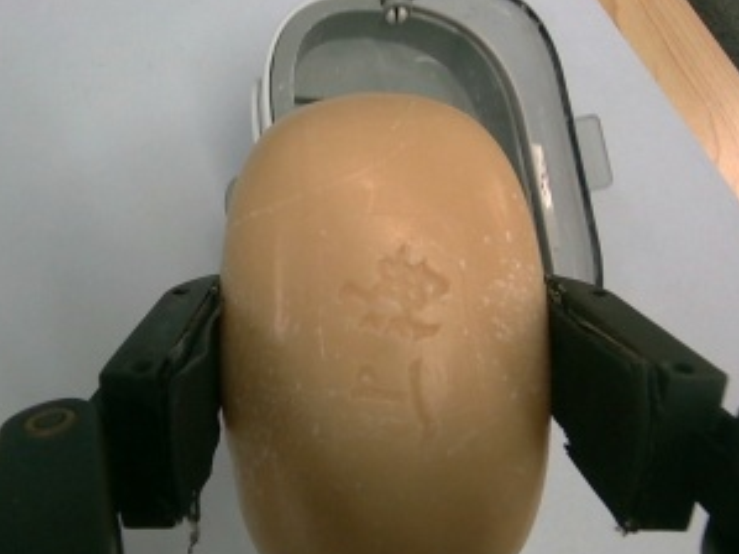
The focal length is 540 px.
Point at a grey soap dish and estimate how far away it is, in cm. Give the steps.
Pixel: (557, 147)
Edge pixels: (282, 22), (578, 153)
Span in the image = √((578 − 282)² + (153 − 22)²) = 324 px
Physical span ≈ 9.7 cm
Depth = focal length × physical span ÷ span in the image = 540 × 9.7 ÷ 324 = 16.2 cm
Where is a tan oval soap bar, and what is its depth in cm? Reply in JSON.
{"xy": [384, 332], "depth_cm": 7.1}
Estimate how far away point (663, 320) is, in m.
0.206
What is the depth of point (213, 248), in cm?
18.8
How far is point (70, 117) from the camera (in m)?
0.191
